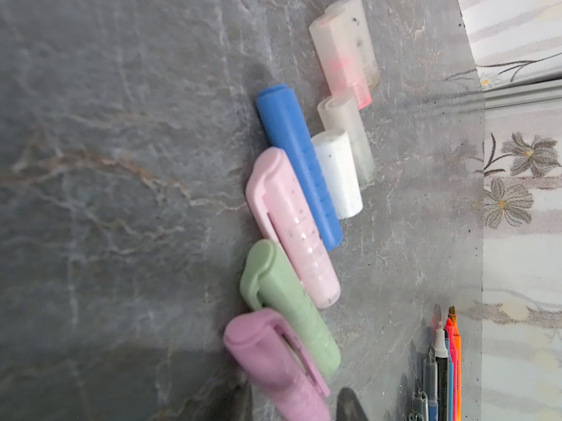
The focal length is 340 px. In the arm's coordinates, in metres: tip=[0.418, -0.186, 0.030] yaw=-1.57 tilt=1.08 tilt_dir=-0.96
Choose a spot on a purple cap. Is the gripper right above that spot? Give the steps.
Purple cap: at (275, 374)
Where the gripper would land: (288, 399)
Error right in the picture ≈ -0.004 m
Error up in the picture ≈ 0.007 m
Picture right, in the arm's axes = (cos(yaw), sin(yaw)) = (cos(-1.57), sin(-1.57)) = (0.001, -1.000)
Picture up, in the arm's axes = (-sin(yaw), cos(yaw)) = (1.000, 0.001)
Move = error right × picture right + error up × picture up = -0.004 × (0.001, -1.000) + 0.007 × (1.000, 0.001) = (0.007, 0.004) m
New position = tip + move = (0.418, -0.186) + (0.007, 0.004) = (0.425, -0.182) m
Length of the move = √(0.007² + 0.004²) = 0.008 m
Lined up (within 0.02 m)? 0.008 < 0.02, so yes
